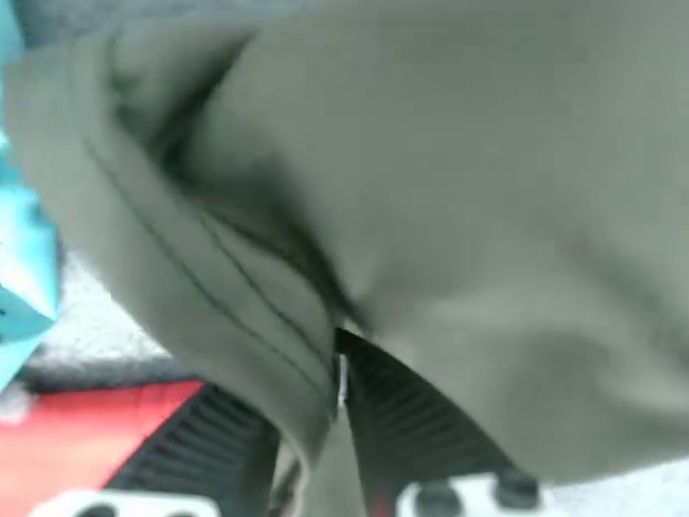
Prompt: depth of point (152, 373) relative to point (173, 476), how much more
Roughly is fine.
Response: ~7 cm

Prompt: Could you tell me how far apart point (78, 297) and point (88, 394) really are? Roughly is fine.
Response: ~4 cm

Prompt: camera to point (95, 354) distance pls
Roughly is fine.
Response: ~14 cm

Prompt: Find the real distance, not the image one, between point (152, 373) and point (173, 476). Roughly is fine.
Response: ~7 cm

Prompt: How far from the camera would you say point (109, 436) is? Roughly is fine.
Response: ~15 cm

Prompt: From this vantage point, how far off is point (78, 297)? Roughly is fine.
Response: ~13 cm

